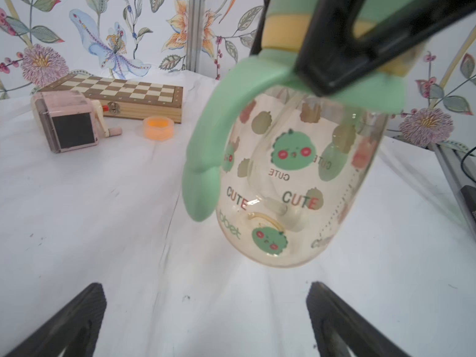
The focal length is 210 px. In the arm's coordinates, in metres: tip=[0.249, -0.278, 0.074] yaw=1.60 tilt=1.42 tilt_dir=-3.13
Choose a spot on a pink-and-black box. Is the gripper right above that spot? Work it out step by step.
Pink-and-black box: pixel (65, 126)
Where the gripper would land: (194, 353)
Error right in the image ≈ -0.177 m
Error up in the image ≈ 0.197 m
Image right, in the arm's axes = (cos(yaw), sin(yaw)) = (cos(1.60), sin(1.60)) = (-0.029, 1.000)
Image up, in the arm's axes = (-sin(yaw), cos(yaw)) = (-1.000, -0.029)
Move = error right × image right + error up × image up = -0.177 × (-0.029, 1.000) + 0.197 × (-1.000, -0.029) = (-0.192, -0.183) m
Goal = tip + move = (0.249, -0.278) + (-0.192, -0.183) = (0.057, -0.461) m
Length of the move = √((-0.192)² + (-0.183)²) = 0.265 m
Lined up (within 0.02 m)? 0.265 ≥ 0.02, so no
